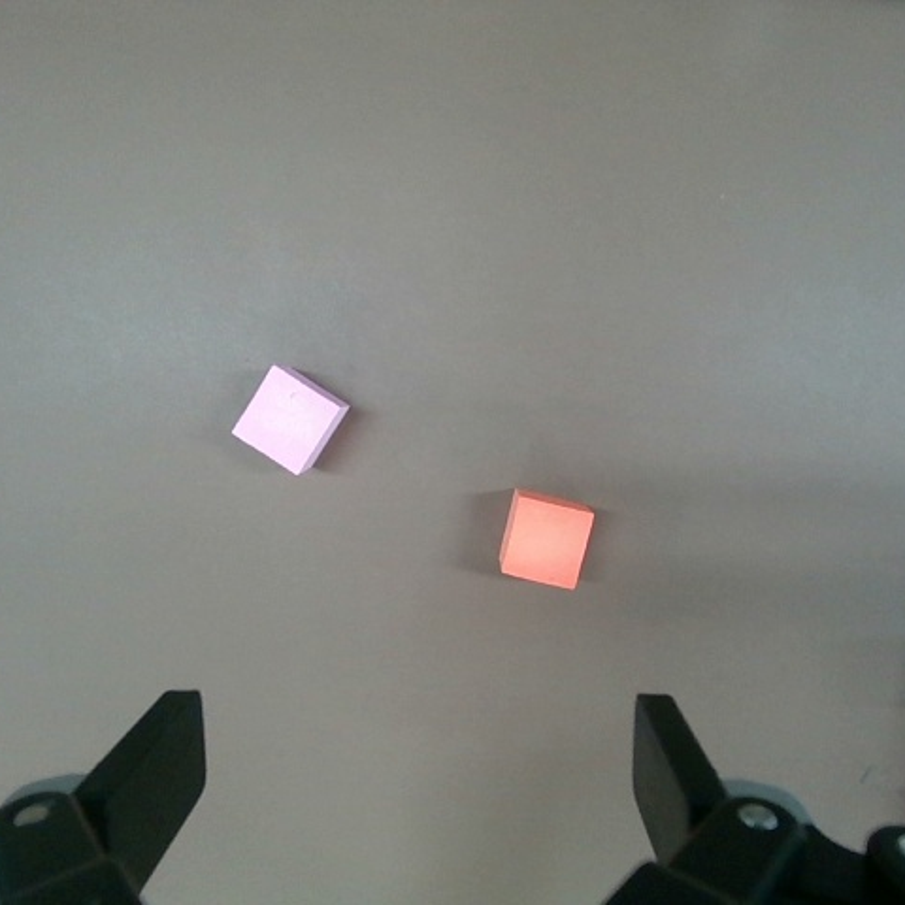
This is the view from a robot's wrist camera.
Robot, is the pink block seen at (293, 415) under 100 cm from your finger tips?
=> yes
right shift needed to reach the orange foam cube seen at (547, 528)?
=> yes
Camera-to-orange foam cube seen at (547, 528) range?
=> 56.5 cm
